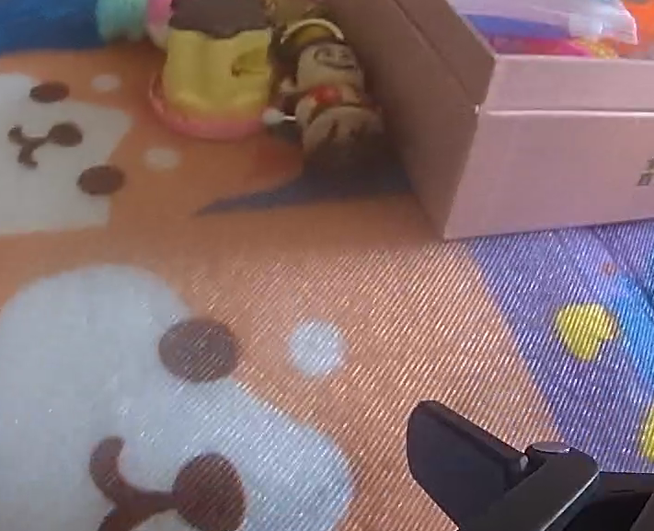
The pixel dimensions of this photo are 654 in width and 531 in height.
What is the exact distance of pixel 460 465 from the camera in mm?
118

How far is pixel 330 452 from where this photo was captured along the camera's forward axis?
172 millimetres

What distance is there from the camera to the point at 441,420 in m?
0.130

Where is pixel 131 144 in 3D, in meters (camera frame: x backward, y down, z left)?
(-0.245, -0.045, 0.072)

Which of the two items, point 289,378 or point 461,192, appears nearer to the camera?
point 289,378

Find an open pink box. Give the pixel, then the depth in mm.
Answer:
(644, 147), 216 mm

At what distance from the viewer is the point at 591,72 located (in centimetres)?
19.1

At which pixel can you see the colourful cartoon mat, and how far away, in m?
(100, 276), 0.200 m

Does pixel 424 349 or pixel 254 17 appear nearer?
pixel 424 349

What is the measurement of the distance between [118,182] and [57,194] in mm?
22

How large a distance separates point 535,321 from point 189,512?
0.393 feet

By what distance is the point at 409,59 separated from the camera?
23.0 centimetres

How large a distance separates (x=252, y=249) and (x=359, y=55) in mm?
106

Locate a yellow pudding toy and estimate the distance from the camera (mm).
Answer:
(221, 56), 235 mm

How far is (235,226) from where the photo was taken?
0.729 feet

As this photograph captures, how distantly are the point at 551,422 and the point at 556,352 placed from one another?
26mm

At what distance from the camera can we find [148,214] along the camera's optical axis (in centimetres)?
22.1

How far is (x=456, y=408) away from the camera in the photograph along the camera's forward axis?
18.6cm

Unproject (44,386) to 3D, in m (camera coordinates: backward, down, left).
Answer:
(-0.172, 0.033, 0.075)

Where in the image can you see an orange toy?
[653,10]

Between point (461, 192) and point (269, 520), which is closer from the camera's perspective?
point (269, 520)
